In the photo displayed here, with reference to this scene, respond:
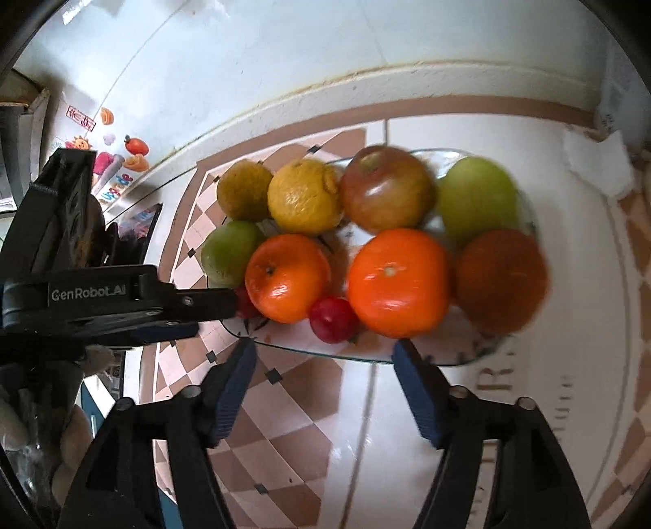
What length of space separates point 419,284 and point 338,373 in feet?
0.32

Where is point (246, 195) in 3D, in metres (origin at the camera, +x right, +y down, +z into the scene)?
(-0.062, -0.065, 0.190)

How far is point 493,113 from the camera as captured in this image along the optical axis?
7.10 inches

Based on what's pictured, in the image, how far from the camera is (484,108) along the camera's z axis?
0.610 feet

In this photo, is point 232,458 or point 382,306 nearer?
point 382,306

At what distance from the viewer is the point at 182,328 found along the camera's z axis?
178 millimetres

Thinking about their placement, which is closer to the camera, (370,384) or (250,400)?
(370,384)

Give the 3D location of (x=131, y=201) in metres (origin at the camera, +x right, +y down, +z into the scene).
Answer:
(-0.528, -0.204, 0.519)

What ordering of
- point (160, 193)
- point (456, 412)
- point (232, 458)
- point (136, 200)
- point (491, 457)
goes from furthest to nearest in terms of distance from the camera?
point (136, 200), point (160, 193), point (232, 458), point (491, 457), point (456, 412)

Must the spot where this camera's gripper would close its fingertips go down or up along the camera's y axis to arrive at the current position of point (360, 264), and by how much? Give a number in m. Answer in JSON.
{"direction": "up", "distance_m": 0.043}

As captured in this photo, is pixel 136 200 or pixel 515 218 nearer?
pixel 515 218

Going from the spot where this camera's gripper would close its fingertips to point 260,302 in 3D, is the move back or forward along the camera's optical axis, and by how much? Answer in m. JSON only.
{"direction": "forward", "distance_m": 0.036}

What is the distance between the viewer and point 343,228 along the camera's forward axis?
0.21 meters

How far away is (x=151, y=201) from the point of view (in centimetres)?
45.3

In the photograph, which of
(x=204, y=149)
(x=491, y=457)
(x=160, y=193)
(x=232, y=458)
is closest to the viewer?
(x=491, y=457)

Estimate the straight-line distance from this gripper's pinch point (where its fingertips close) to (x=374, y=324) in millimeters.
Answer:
29

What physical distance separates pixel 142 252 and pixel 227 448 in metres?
0.38

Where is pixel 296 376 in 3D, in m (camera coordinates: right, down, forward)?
(-0.022, 0.081, 0.193)

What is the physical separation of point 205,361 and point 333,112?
0.33m

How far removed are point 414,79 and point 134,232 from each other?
580mm

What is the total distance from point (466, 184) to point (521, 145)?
0.14m

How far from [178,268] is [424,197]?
31.9cm

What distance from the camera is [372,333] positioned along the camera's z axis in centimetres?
16.4

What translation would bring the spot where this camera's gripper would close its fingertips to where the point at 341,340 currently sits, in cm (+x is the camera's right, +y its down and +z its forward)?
(1.0, 0.4, 2.4)

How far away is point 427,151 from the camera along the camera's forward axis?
17.1cm

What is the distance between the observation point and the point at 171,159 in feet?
1.23

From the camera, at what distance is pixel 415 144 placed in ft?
0.69
